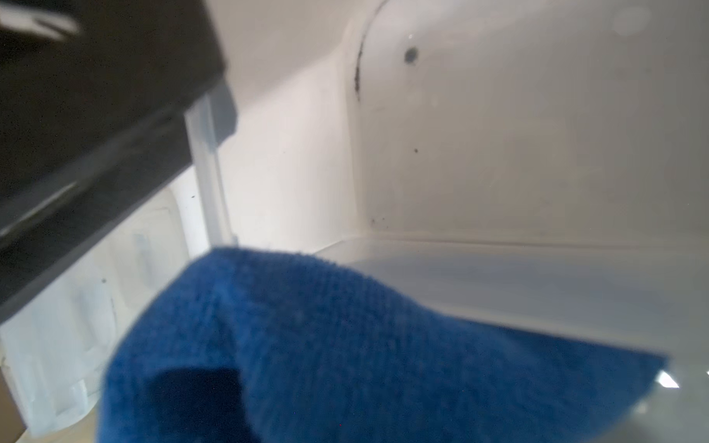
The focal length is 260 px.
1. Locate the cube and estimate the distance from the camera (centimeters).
I don't see the cube anywhere in the frame.
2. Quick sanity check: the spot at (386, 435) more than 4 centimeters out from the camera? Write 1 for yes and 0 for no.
1
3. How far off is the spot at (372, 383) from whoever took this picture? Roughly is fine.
The depth of the spot at (372, 383) is 6 centimeters.
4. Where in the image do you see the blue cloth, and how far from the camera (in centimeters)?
(345, 355), 6 centimeters
